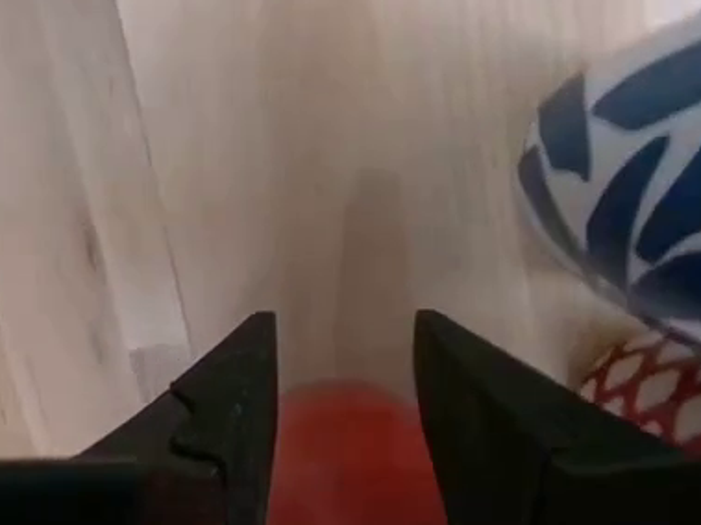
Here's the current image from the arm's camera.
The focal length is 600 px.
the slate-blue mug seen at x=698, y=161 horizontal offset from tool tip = 5.4 cm right.
